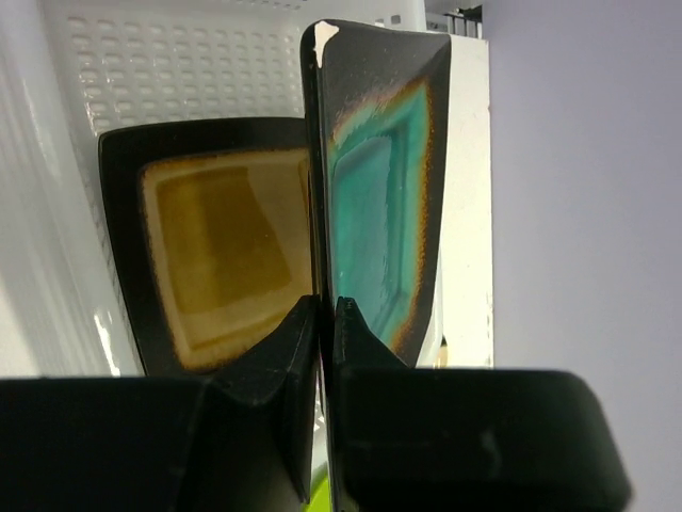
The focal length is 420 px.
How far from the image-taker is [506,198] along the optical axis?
59.8 centimetres

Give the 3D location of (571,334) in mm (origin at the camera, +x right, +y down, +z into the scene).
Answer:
(322, 102, 583)

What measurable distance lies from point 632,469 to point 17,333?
72.6cm

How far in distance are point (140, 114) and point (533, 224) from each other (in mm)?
506

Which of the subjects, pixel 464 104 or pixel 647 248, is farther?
pixel 464 104

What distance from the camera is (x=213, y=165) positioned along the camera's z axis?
0.276 metres

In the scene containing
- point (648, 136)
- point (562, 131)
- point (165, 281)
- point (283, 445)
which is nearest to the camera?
point (283, 445)

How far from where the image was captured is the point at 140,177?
248 mm

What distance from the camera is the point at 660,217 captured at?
475 millimetres

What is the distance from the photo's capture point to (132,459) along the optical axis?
31 millimetres

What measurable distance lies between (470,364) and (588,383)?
16.4 centimetres

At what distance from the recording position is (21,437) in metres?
0.032

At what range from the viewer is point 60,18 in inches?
9.30

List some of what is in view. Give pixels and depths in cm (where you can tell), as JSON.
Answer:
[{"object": "amber square plate", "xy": [218, 251], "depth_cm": 29.1}, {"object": "plastic bin", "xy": [181, 75], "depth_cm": 28.9}, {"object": "teal square plate", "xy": [378, 203]}]

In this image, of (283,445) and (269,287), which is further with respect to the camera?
(269,287)

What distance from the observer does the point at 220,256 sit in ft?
0.959

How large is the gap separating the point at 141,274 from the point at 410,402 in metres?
0.259

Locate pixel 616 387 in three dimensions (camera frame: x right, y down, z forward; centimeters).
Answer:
(37.0, 17.1, 55.9)
